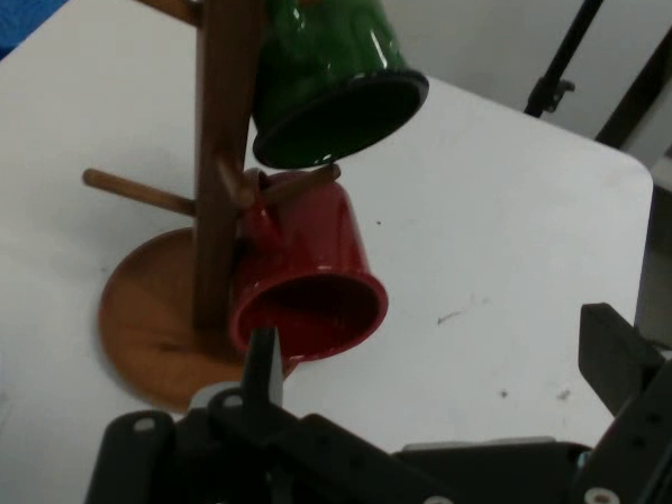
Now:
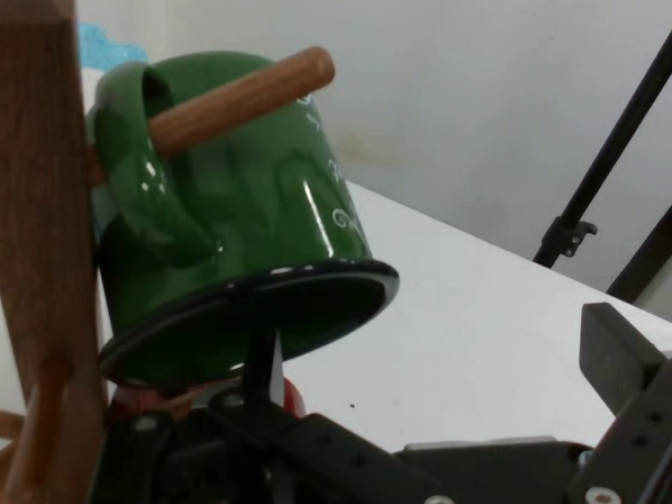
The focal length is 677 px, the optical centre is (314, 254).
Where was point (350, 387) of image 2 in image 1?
[377, 212]
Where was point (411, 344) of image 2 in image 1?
[422, 179]
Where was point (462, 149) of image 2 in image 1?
[455, 24]
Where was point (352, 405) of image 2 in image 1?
[379, 223]
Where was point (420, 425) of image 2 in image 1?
[432, 236]
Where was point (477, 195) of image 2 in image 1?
[469, 68]
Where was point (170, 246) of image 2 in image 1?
[304, 62]
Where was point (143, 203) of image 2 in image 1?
[293, 35]
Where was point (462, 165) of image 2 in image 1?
[455, 40]
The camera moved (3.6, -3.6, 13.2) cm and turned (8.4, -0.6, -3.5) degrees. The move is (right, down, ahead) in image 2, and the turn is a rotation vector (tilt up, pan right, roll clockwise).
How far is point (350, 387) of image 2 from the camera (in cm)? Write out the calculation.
Match in image 1: (377, 212)
Lens distortion: small
With the camera's turn undone = (377, 212) rotated by (-8.4, 0.6, 3.5) degrees = (384, 316)
Disparity in y = 316 - 387 = -71 px
Pixels from centre = 316 - 254 = 62 px
Depth = (focal length * move down - pixels from centre * move ahead) / disparity = (677 * (-3.6) - 62 * 13.2) / (-71) = (-2437.2 - 818.4) / (-71) = -3255.6 / (-71) = 45.9 cm
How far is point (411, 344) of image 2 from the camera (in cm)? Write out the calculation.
Match in image 1: (422, 179)
Lens distortion: small
With the camera's turn undone = (422, 179) rotated by (-8.4, 0.6, 3.5) degrees = (430, 285)
Disparity in y = 285 - 344 = -59 px
Pixels from centre = 285 - 254 = 31 px
Depth = (focal length * move down - pixels from centre * move ahead) / disparity = (677 * (-3.6) - 31 * 13.2) / (-59) = (-2437.2 - 409.2) / (-59) = -2846.4 / (-59) = 48.2 cm
